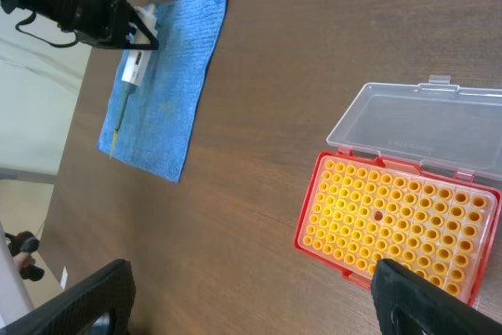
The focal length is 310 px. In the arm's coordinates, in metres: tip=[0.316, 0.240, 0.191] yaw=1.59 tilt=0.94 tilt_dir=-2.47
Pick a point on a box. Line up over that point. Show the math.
Box: at (393, 228)
Going straight down, the gripper lands at: (390, 257)
Offset right in the image ≈ 0.002 m
Offset up in the image ≈ 0.019 m
Image right, in the arm's axes = (cos(yaw), sin(yaw)) = (cos(1.59), sin(1.59)) = (-0.019, 1.000)
Image up, in the arm's axes = (-sin(yaw), cos(yaw)) = (-1.000, -0.019)
Move = offset right × image right + offset up × image up = 0.002 × (-0.019, 1.000) + 0.019 × (-1.000, -0.019) = (-0.019, 0.002) m
Goal = tip + move = (0.316, 0.240) + (-0.019, 0.002) = (0.297, 0.242) m
Length of the move = √((-0.019)² + 0.002²) = 0.019 m
Lined up before the move (within 0.02 m)? 0.019 < 0.02, so yes
